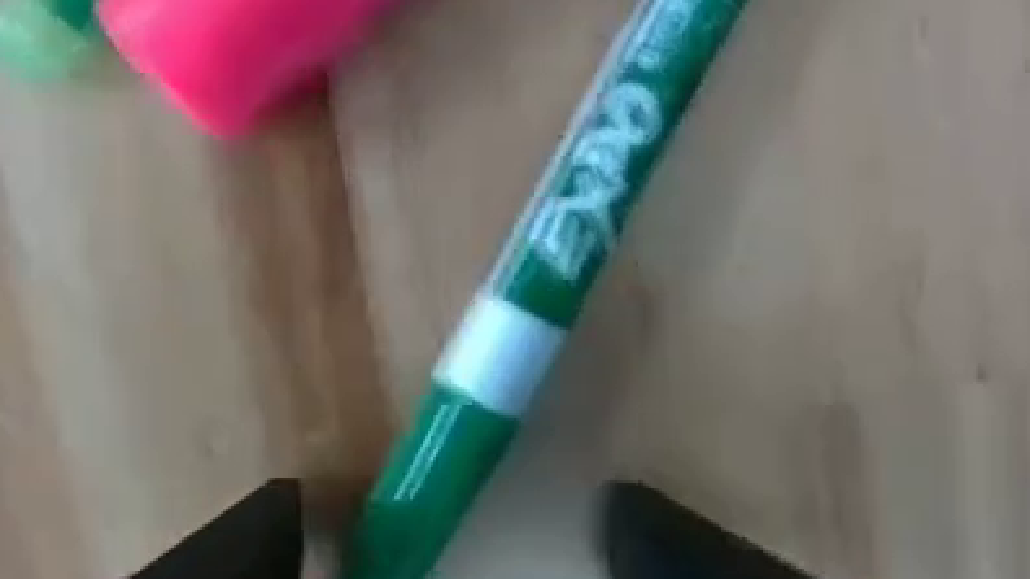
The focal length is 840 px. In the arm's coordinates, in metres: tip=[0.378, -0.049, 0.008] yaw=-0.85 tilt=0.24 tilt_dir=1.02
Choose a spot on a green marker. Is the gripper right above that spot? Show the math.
Green marker: at (533, 336)
Going straight down, the gripper lands at: (473, 527)
Gap right in the picture ≈ 0.006 m
Gap up in the picture ≈ 0.025 m
Picture right, in the arm's axes = (cos(yaw), sin(yaw)) = (cos(-0.85), sin(-0.85)) = (0.660, -0.751)
Picture up, in the arm's axes = (-sin(yaw), cos(yaw)) = (0.751, 0.660)
Move = gap right × picture right + gap up × picture up = 0.006 × (0.660, -0.751) + 0.025 × (0.751, 0.660) = (0.023, 0.012) m
Goal = tip + move = (0.378, -0.049) + (0.023, 0.012) = (0.401, -0.037) m
Length of the move = √(0.023² + 0.012²) = 0.026 m
Lined up (within 0.02 m)? 0.026 ≥ 0.02, so no
